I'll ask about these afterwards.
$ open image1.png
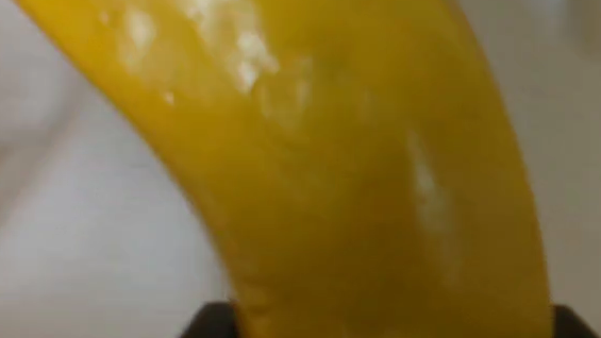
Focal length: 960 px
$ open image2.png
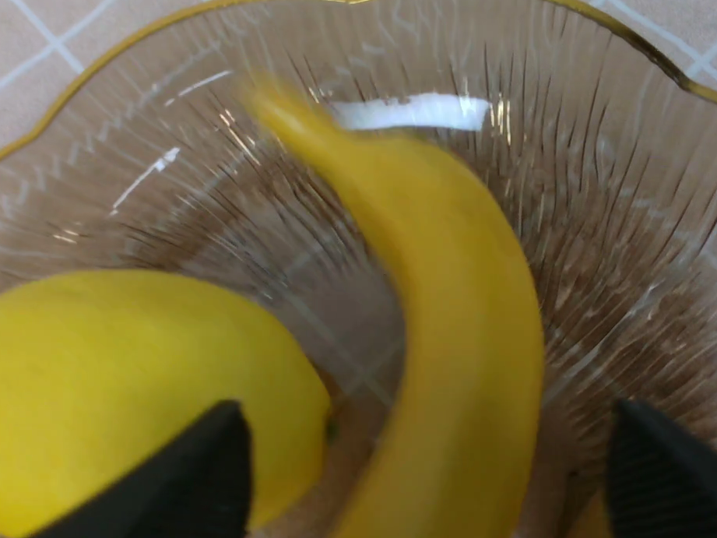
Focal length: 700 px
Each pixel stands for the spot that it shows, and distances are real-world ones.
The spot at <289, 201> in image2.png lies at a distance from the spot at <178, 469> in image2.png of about 15 cm.
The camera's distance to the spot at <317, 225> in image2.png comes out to 23 cm.
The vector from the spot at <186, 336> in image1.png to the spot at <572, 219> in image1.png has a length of 13 cm.
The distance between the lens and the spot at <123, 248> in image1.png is 21 cm.
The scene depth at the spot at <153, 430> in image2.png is 14 cm.
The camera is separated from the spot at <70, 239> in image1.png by 21 cm.
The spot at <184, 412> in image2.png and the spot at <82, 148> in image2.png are 11 cm apart.
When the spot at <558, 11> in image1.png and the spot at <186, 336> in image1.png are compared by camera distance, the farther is the spot at <558, 11> in image1.png.
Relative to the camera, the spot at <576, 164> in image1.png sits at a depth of 21 cm.
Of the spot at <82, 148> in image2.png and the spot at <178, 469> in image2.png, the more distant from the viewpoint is the spot at <82, 148> in image2.png.
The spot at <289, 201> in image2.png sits 23 cm from the camera.
